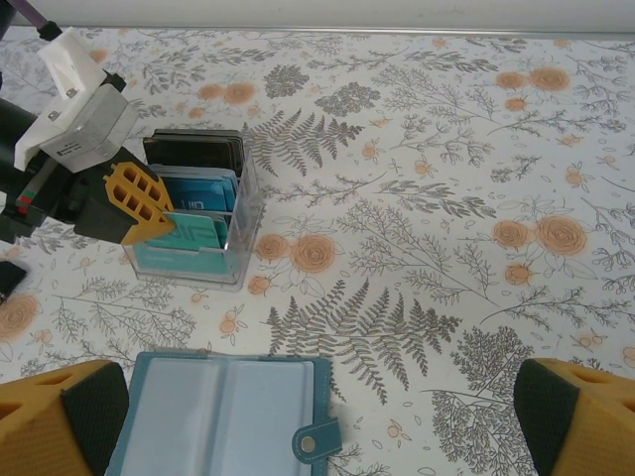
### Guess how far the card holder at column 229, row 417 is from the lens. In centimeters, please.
29.1

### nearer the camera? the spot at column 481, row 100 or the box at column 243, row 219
box at column 243, row 219

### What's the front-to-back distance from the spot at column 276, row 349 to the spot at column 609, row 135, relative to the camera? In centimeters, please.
6.1

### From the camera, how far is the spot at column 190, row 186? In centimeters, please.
34.0

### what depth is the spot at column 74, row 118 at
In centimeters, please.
21.4

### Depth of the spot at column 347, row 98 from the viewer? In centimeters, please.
45.7

